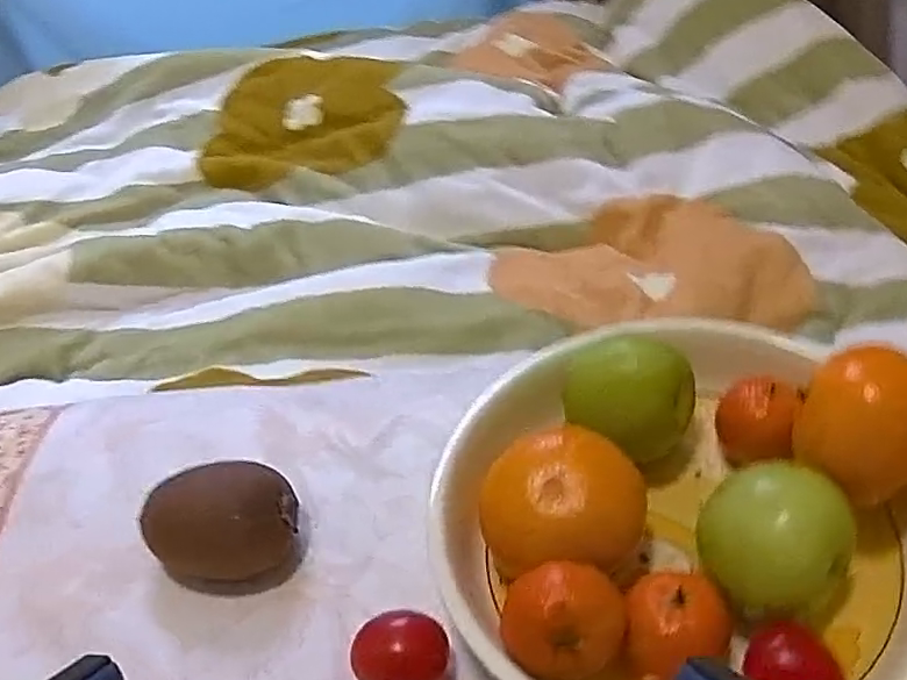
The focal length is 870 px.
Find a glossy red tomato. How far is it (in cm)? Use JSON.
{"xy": [397, 655], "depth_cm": 28.7}
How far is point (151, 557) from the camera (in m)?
0.36
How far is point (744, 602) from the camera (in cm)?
26.7
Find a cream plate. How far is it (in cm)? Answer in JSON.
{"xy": [727, 350], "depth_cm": 35.3}
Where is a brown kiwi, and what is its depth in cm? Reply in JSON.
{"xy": [216, 523], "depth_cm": 32.9}
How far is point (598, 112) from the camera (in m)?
0.86
